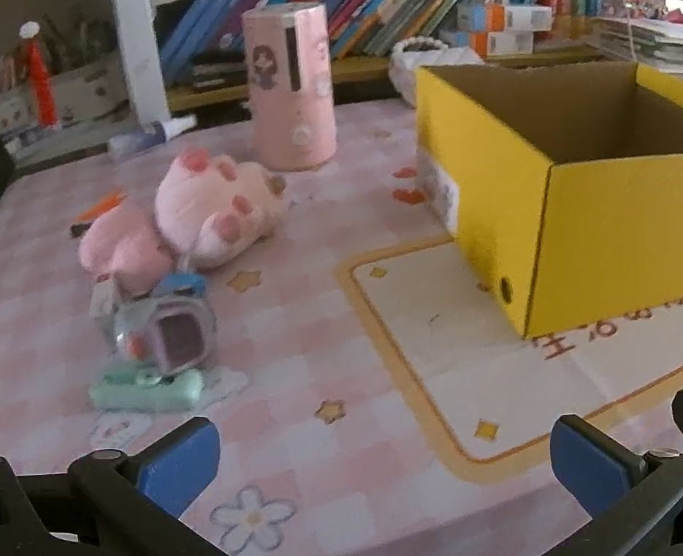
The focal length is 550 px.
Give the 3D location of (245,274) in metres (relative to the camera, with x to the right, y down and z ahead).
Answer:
(-0.072, -0.003, 0.406)

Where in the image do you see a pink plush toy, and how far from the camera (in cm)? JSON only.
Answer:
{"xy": [218, 211], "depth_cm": 37.5}

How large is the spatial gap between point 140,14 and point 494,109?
0.443 meters

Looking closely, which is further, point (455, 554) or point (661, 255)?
point (661, 255)

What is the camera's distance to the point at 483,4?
2.472 ft

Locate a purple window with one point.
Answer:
(170, 331)

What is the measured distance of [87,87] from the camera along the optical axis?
2.458 ft

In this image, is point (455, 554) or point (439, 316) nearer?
point (455, 554)

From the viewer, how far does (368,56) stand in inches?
30.66

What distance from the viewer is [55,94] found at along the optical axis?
739mm

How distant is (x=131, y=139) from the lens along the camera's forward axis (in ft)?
2.033

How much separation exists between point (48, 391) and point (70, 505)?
27.8cm

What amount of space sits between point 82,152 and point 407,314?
22.40 inches

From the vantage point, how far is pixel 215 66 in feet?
2.284

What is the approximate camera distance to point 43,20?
72.8cm

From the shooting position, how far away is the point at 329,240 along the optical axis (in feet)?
1.432

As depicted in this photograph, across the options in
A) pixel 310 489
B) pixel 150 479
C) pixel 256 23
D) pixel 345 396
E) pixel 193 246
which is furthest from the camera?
pixel 256 23

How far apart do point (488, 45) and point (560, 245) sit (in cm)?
58.9

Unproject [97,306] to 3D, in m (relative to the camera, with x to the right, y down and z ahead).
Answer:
(-0.163, 0.018, 0.339)
